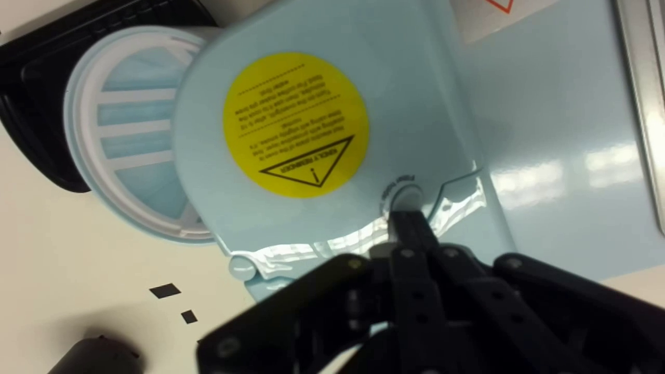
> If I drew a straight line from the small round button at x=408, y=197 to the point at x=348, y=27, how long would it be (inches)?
~3.0 in
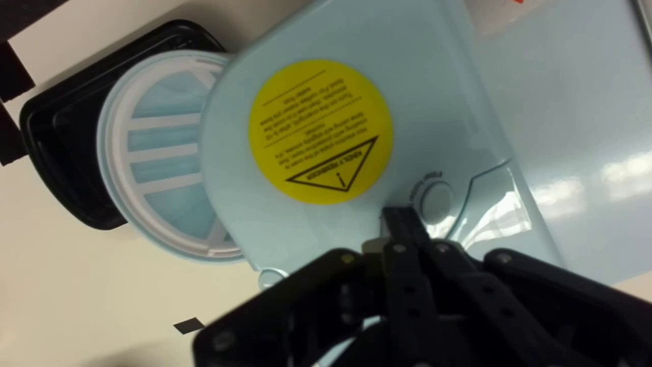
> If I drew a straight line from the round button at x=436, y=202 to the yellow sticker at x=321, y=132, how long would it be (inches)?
~2.4 in
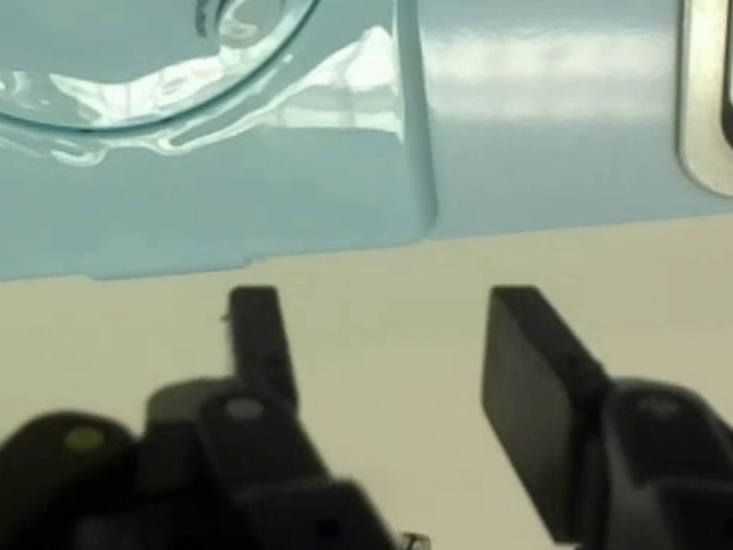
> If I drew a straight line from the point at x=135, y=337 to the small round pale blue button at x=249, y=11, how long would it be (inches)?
~14.6 in
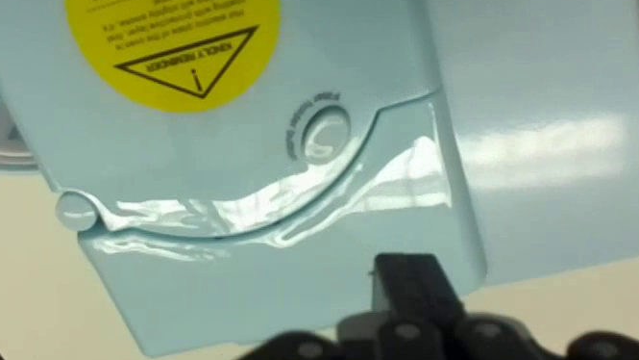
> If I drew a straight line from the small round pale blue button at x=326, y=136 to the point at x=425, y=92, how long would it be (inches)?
~1.3 in
